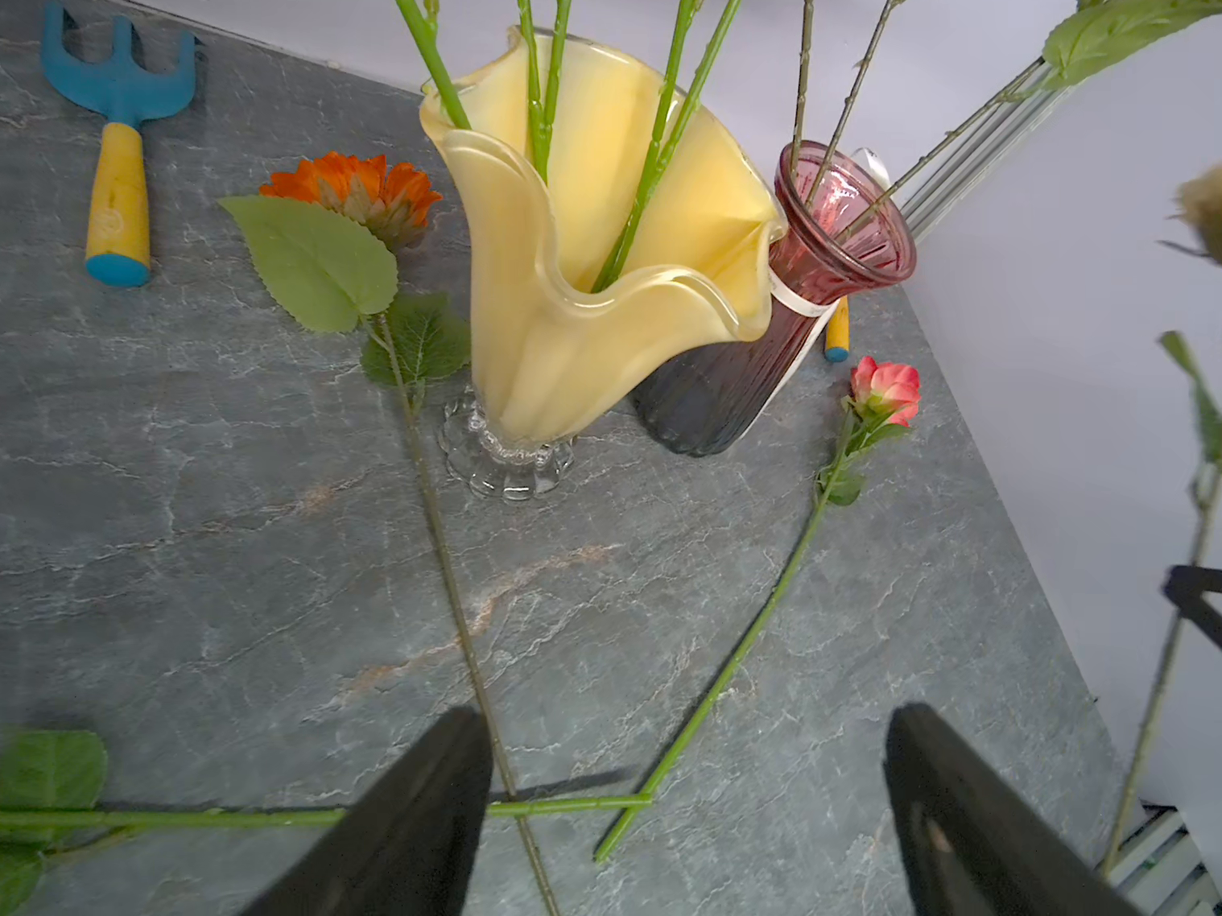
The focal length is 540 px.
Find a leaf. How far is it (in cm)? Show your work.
Location: (327, 266)
Edge pixels: (267, 289), (341, 216)
Size in the image = √((341 − 267)² + (289 − 216)²) = 104 px
Actual size ≈ 6.3 cm
Depth = focal length × actual size / size in the image = 540 × 6.3 / 104 = 32.7 cm
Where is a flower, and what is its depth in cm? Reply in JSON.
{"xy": [386, 203], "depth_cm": 34.9}
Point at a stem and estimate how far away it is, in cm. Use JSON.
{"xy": [450, 92], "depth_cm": 17.3}
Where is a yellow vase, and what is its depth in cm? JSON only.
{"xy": [702, 294], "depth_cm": 19.7}
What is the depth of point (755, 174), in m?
0.248
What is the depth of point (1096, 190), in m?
0.604
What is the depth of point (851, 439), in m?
0.532
